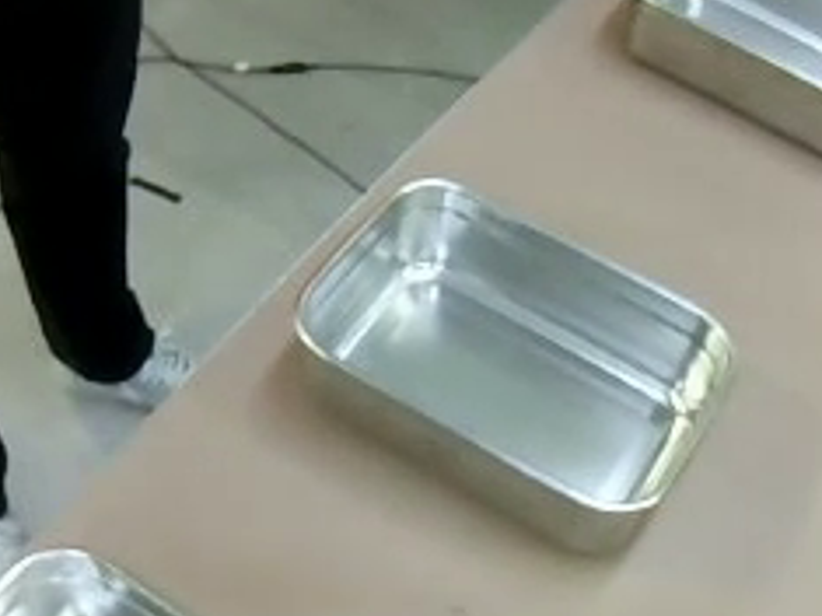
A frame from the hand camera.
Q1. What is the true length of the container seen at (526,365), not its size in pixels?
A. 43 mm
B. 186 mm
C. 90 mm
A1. B.

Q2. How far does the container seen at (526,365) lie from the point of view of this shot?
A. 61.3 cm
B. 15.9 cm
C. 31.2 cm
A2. A.

